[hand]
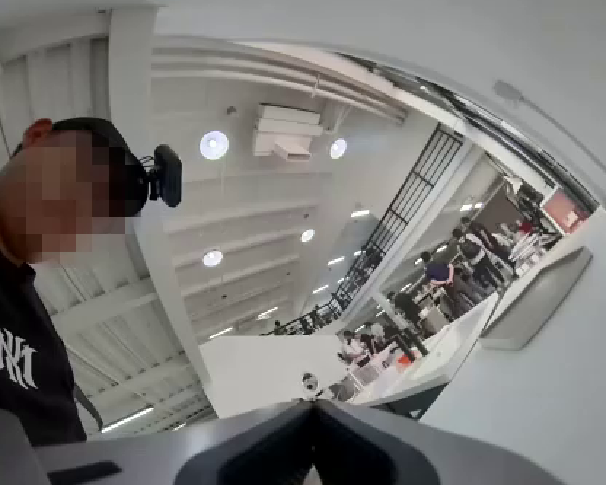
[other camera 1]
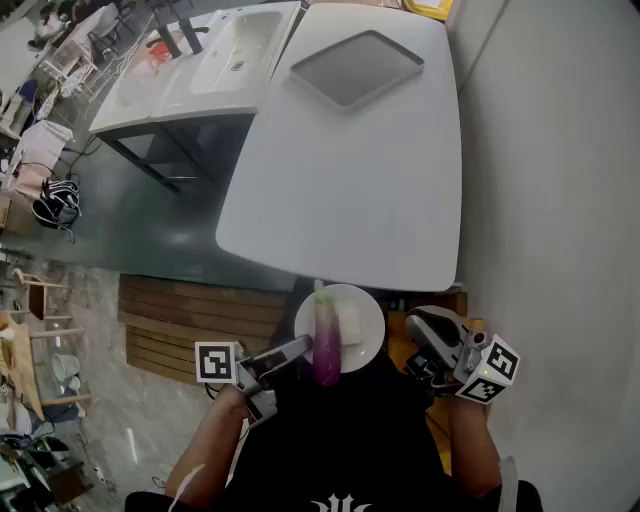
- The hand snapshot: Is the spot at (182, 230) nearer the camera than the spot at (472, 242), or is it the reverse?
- The spot at (472, 242)
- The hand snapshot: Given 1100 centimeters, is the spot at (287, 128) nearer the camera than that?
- Yes
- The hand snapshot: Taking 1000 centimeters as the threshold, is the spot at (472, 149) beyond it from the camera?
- No
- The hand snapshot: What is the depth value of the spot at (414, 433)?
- About 5 centimeters
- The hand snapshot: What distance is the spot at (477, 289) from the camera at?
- About 344 centimeters
